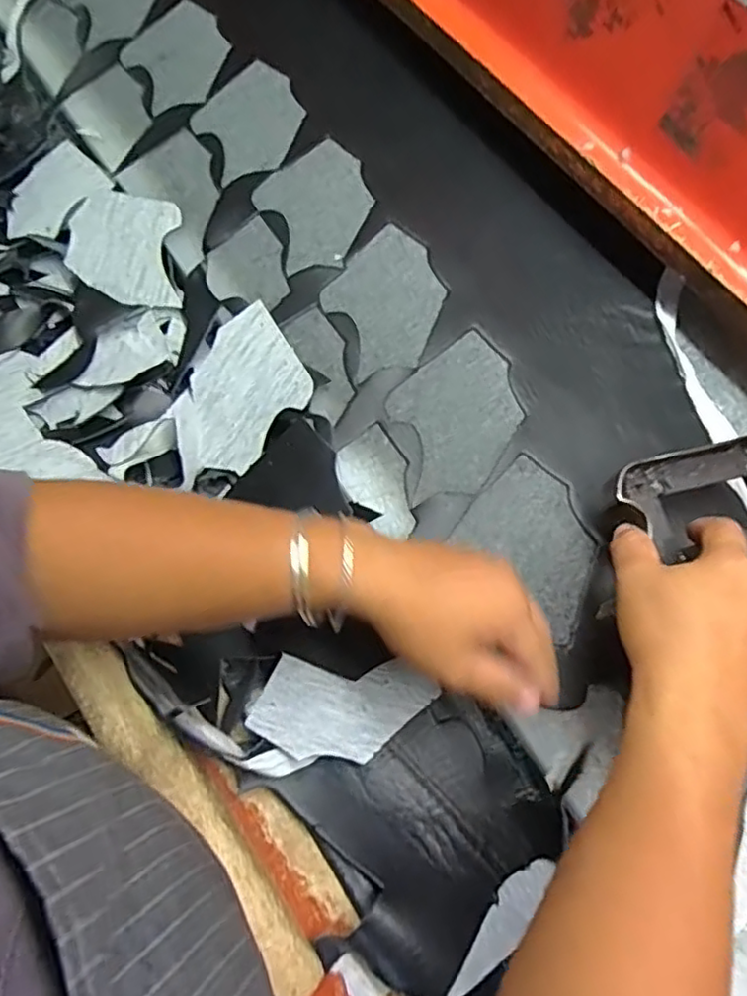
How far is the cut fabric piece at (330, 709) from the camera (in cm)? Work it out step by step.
Edges: (262, 689), (436, 698)
Real span ~ 11.8 cm
Span in pixels = sqrt((436 - 262)**2 + (698 - 689)**2) = 174 px
Focal length ~ 640 px
Depth = focal length * real span / span in pixels = 640 * 11.8 / 174 = 43.4 cm
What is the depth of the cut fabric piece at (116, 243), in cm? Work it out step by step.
Edges: (124, 193), (124, 305)
Real span ~ 9.7 cm
Span in pixels = 305 - 193 = 112 px
Depth = focal length * real span / span in pixels = 640 * 9.7 / 112 = 55.4 cm
